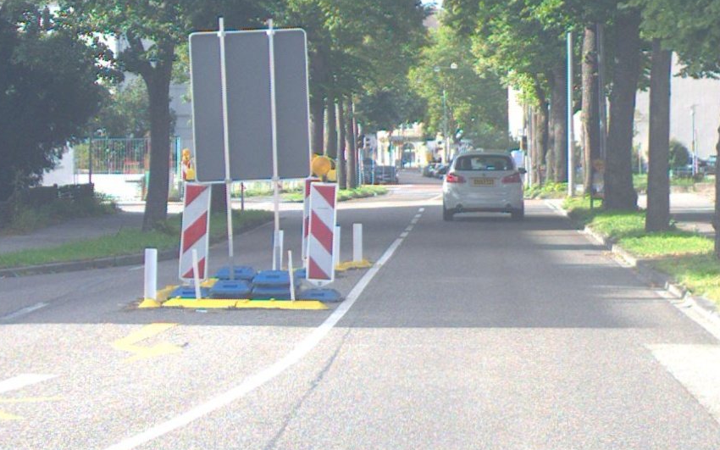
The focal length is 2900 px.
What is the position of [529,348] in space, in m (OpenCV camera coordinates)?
(1.42, 1.03, 24.33)

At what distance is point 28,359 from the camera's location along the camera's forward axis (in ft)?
72.4

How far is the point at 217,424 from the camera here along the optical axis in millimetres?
17264

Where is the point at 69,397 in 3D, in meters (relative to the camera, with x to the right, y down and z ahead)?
(-1.88, 1.11, 18.80)

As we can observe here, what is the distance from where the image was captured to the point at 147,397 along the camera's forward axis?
1896 cm

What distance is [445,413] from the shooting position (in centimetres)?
1835

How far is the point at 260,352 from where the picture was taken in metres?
23.6

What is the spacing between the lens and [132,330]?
2573cm

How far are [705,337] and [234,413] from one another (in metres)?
8.42

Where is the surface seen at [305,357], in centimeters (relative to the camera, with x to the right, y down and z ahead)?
(-43, 104, 2294)

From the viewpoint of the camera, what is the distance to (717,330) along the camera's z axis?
2672 cm

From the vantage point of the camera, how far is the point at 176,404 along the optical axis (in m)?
18.5

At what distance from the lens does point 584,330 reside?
26744 mm
